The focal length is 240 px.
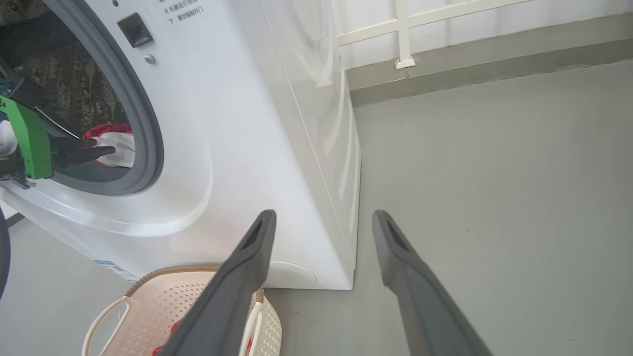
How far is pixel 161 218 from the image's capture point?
1.232ft

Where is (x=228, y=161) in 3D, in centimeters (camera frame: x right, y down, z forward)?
(-9.0, -3.8, 24.7)

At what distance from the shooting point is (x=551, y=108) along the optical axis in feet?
2.10

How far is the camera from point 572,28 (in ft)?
2.58

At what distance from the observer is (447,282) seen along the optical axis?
0.41 meters

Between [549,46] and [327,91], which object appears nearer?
[327,91]

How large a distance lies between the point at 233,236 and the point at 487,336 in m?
0.40

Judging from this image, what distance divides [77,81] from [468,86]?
111.6cm

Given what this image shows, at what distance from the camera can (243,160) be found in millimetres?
242

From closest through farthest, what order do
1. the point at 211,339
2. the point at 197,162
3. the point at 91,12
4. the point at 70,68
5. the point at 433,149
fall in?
the point at 211,339 < the point at 91,12 < the point at 197,162 < the point at 70,68 < the point at 433,149

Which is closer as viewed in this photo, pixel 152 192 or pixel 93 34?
pixel 93 34

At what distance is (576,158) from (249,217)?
27.05 inches

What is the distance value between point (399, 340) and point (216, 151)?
0.38 meters

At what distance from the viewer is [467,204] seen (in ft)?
1.67

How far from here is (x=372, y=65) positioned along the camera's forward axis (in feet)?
3.46

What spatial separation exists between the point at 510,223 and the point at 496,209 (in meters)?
0.04

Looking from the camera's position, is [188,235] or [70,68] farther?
[70,68]

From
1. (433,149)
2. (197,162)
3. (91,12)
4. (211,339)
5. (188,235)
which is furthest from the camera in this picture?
(433,149)

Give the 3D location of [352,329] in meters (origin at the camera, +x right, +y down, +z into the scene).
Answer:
(0.060, 0.221, 0.407)

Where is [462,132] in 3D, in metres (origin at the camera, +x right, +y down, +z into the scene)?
(0.412, -0.188, 0.680)

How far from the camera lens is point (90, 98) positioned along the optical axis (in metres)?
0.51

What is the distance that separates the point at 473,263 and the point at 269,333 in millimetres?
362

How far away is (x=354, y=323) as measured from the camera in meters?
0.41
